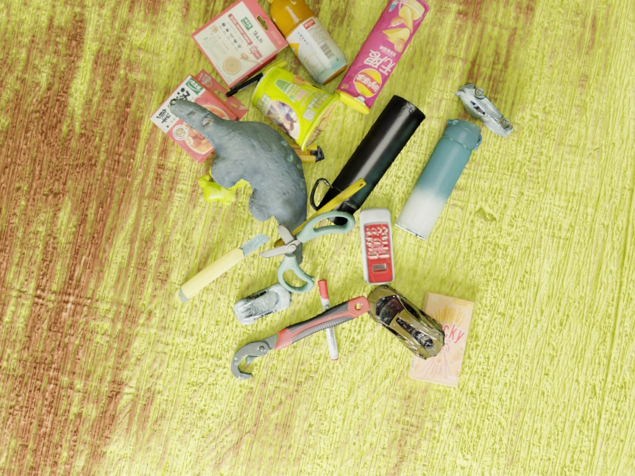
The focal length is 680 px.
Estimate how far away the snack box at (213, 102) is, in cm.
115.8
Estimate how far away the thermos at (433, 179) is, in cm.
117.6
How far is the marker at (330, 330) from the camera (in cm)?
119.9
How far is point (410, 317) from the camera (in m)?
1.16
